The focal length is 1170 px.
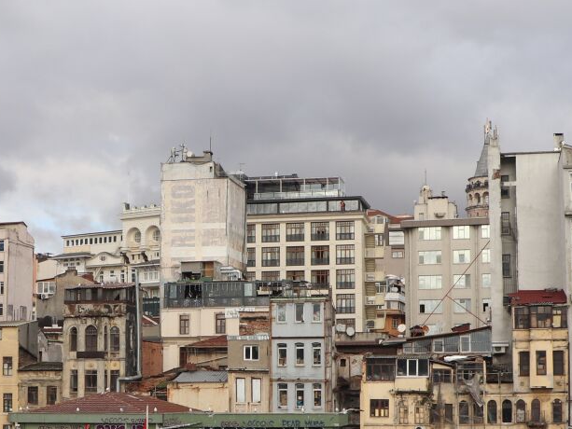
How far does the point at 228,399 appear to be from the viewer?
74.6 metres

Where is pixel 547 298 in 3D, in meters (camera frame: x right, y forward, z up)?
(16.81, 76.63, -5.52)

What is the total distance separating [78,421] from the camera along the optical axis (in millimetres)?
58859

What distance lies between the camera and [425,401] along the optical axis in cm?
7189

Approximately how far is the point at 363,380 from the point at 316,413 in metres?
9.64

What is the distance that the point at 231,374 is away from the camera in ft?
245

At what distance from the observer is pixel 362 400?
238 ft

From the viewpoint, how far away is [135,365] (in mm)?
78888

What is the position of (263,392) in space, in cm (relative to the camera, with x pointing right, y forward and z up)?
(-144, 7431, -1138)

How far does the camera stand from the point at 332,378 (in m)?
76.3

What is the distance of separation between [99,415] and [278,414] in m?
9.37

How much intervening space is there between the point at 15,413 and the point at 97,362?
16.5 m

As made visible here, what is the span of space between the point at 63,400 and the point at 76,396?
8586mm

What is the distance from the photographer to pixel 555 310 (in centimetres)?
7434

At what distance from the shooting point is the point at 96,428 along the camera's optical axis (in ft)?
195

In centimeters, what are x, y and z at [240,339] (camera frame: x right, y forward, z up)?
(-298, 7561, -811)
